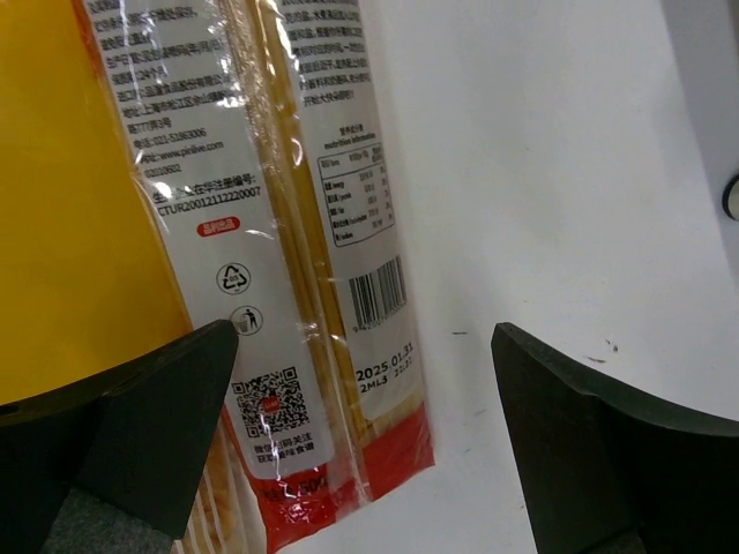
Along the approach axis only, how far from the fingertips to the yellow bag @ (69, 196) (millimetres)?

Ignoring sideways offset, the yellow bag @ (69, 196) is ahead of the fingertips along the gripper's pointing direction by 23 mm.

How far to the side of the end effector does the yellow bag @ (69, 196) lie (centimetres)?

The lateral offset of the yellow bag @ (69, 196) from the gripper fingertips is 8.8 cm to the left.

